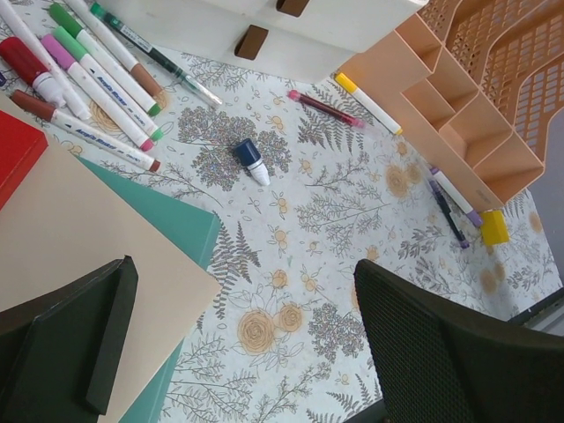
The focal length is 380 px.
[request] Would a depth camera at this viewpoint give the yellow-ended marker located at column 341, row 78 a greater depth reading than the beige folder located at column 66, row 226?
[reply] Yes
[request] Applying a synthetic depth-of-field filter focused right near the lens, which would lose more detail, the beige folder located at column 66, row 226 or the yellow-ended marker located at column 341, row 78?
[reply] The yellow-ended marker
[request] Counting the beige folder located at column 66, row 226 and the yellow-ended marker located at column 341, row 78, how many lie further left in the image than the yellow-ended marker located at column 341, row 78: none or one?
[reply] One
[request] If this picture were projected onto a translucent screen, which side would the beige folder located at column 66, row 226 be on for someone watching from behind it: left or right?
[reply] Right
